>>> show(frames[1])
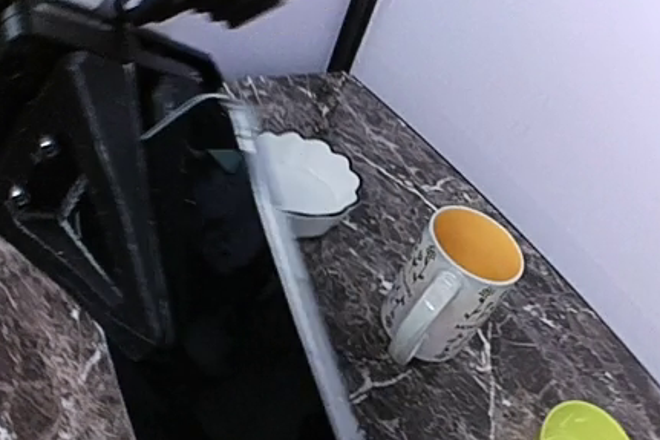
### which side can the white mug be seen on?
right

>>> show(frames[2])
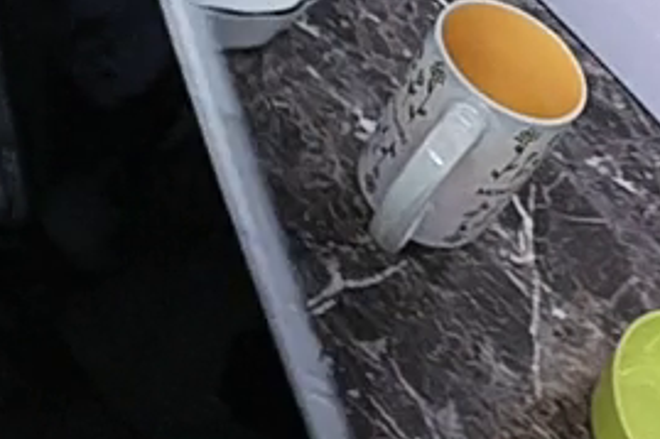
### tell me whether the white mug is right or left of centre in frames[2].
right

